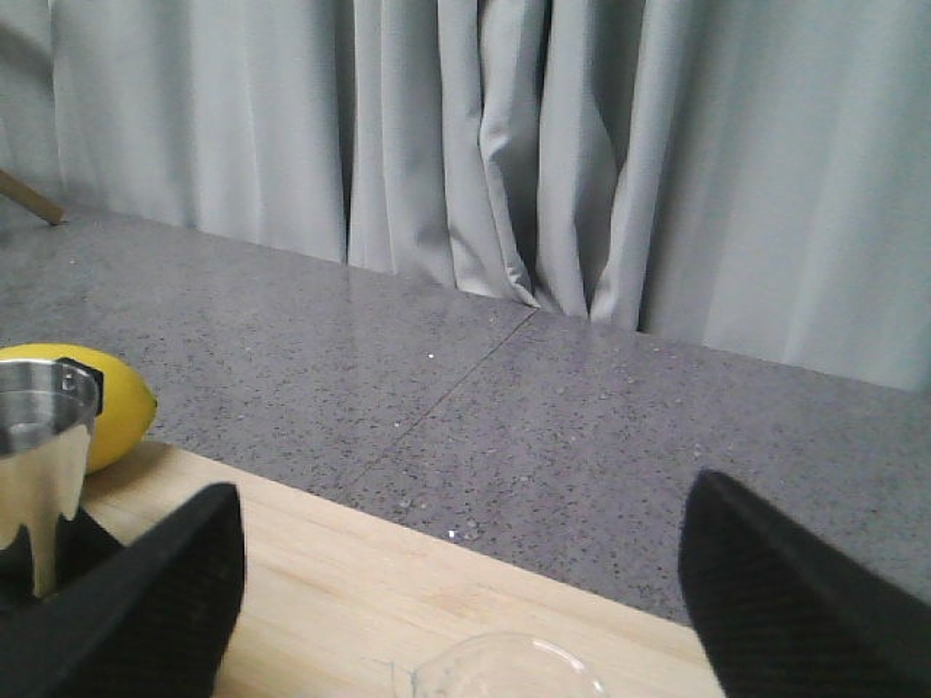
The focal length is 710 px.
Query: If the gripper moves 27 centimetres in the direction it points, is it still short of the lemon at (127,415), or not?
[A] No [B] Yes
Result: [A]
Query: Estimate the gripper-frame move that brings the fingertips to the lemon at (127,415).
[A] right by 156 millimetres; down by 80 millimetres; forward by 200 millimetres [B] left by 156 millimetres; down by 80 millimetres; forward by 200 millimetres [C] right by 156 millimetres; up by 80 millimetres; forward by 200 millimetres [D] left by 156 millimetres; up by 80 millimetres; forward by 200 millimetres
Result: [B]
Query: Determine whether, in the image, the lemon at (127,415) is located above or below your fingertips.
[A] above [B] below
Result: [A]
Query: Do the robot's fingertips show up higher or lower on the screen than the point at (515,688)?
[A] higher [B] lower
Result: [A]
